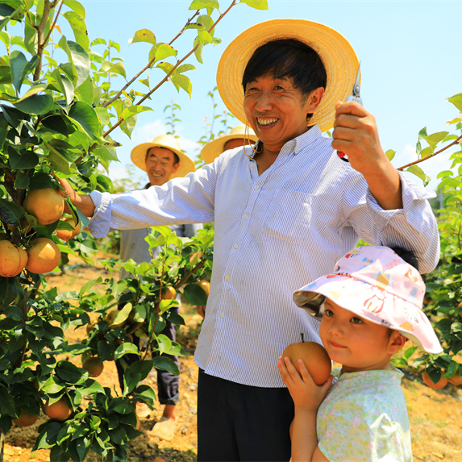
The span of the shirt cuff at 407,201 from edge to edge is twelve centimetres.
The span of the straw hat at 304,34 from edge to edge is thirty-four centimetres.
Measured along its longest side, the pruning shears at 355,99 is about twenty-one centimetres.
As the crow flies, the pruning shears at 355,99 to the shirt cuff at 407,201 is twenty-six centimetres.
